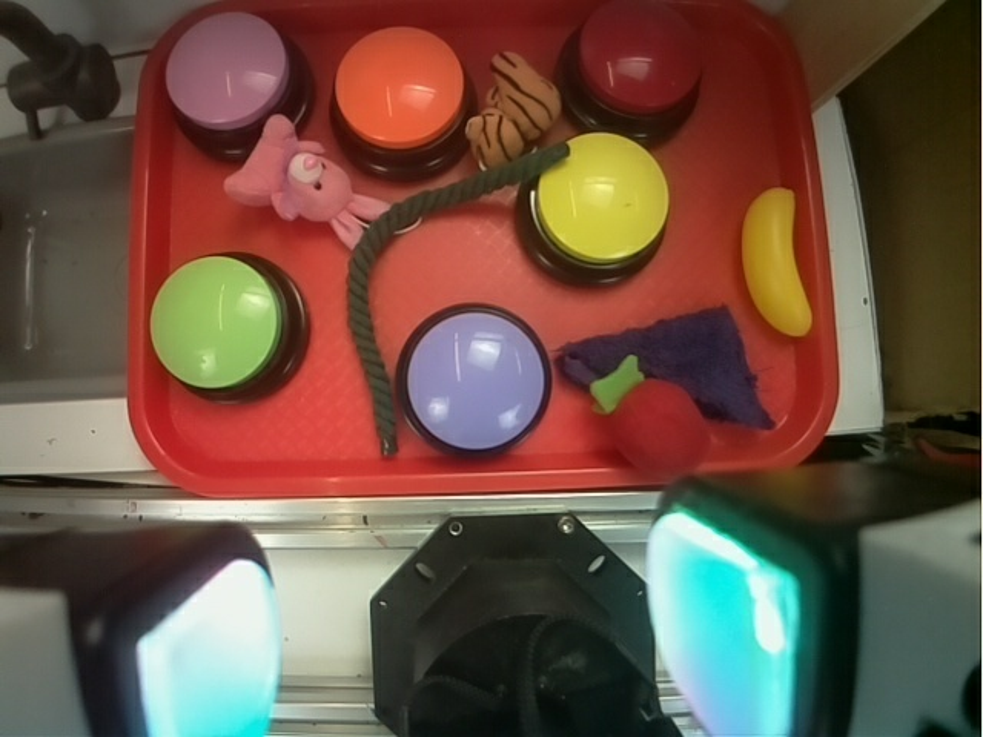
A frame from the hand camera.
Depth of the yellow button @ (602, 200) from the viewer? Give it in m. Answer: 0.270 m.
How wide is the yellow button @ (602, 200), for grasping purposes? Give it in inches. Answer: 2.5 in.
